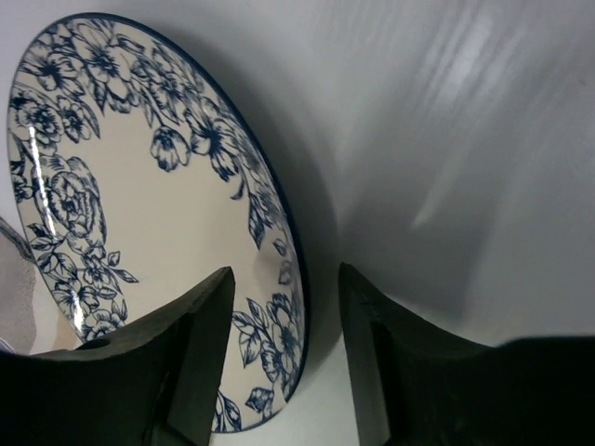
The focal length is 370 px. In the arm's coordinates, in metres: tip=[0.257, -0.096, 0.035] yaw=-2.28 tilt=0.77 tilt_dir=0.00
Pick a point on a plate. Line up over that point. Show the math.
Plate: pixel (147, 190)
Spot straight below the gripper: (286, 272)
Offset right in the image: about -0.091 m
Offset up in the image: about 0.023 m
Image right, in the arm's axes = (cos(yaw), sin(yaw)) = (cos(-2.28), sin(-2.28)) = (-0.651, -0.759)
Image up, in the arm's axes = (-sin(yaw), cos(yaw)) = (0.759, -0.651)
Move = offset right * image right + offset up * image up = -0.091 * (-0.651, -0.759) + 0.023 * (0.759, -0.651) = (0.077, 0.054) m
Goal = tip + move = (0.257, -0.096) + (0.077, 0.054) = (0.334, -0.042) m
Distance to move = sqrt(0.077^2 + 0.054^2) = 0.094 m
Already lined up (within 0.02 m)? 0.094 >= 0.02, so no
